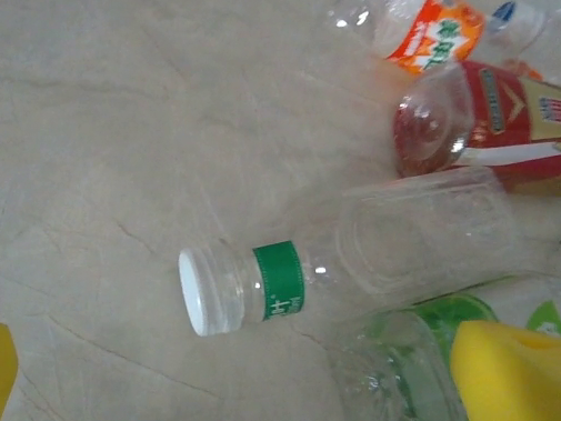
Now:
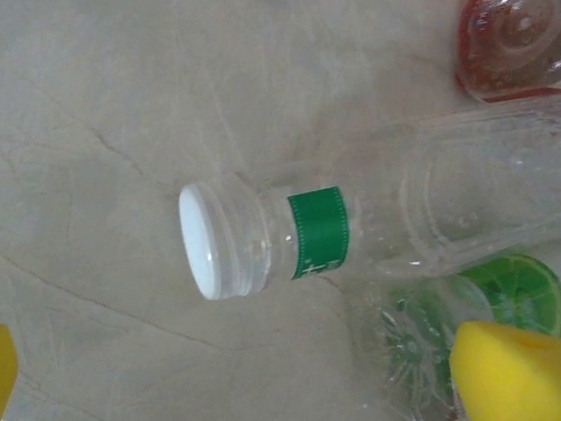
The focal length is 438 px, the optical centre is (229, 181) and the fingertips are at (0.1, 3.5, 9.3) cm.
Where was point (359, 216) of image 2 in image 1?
[309, 261]
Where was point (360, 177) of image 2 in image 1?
[307, 231]
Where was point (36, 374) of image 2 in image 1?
[68, 416]
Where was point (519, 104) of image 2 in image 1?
[426, 176]
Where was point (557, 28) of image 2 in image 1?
[449, 124]
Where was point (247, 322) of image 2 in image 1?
[242, 374]
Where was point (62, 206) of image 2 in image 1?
[93, 277]
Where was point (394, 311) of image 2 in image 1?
[367, 356]
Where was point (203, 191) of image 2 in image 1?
[193, 251]
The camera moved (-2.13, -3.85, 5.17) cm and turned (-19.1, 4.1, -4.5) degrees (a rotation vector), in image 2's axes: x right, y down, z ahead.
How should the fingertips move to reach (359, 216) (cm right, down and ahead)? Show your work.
Match in image 1: (309, 261)
Lens distortion: small
Corrected for the turn = (309, 261) rotated by (19.1, -4.1, 4.5) degrees = (276, 118)
Shift in y = 118 - 216 = -98 px
Pixels from centre = 118 - 181 = -63 px
Depth = (focal length · move down - pixels from centre · move ahead) / shift = (438 · (-3.85) - (-63) · 5.17) / (-98) = (-1686.3 - (-325.71)) / (-98) = -1360.59 / (-98) = 13.9 cm
Right of the camera = (x - centre x) · depth / focal length = (359 - 229) · 13.9 / 438 = 4.1 cm
Down from the camera = (y - centre y) · depth / focal length = (216 - 181) · 13.9 / 438 = 1.1 cm
Offset = (right, down, depth) - fingertips = (4.1, 1.1, 13.9) - (0.1, 3.5, 9.3) = (4.0, -2.4, 4.6) cm
Would the fingertips close on that exact spot? no
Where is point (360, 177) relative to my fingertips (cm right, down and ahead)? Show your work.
Match in image 1: (307, 231)
Lens distortion: small
Corrected for the turn = (307, 231) rotated by (19.1, -4.1, 4.5) degrees = (277, 88)
Shift in y = 88 - 177 = -89 px
Pixels from centre = 88 - 181 = -93 px
Depth = (focal length · move down - pixels from centre · move ahead) / shift = (438 · (-3.85) - (-93) · 5.17) / (-89) = (-1686.3 - (-480.81)) / (-89) = -1205.49 / (-89) = 13.5 cm
Right of the camera = (x - centre x) · depth / focal length = (360 - 229) · 13.5 / 438 = 4.0 cm
Down from the camera = (y - centre y) · depth / focal length = (177 - 181) · 13.5 / 438 = -0.1 cm
Offset = (right, down, depth) - fingertips = (4.0, -0.1, 13.5) - (0.1, 3.5, 9.3) = (3.9, -3.6, 4.2) cm
Would the fingertips close on that exact spot? no
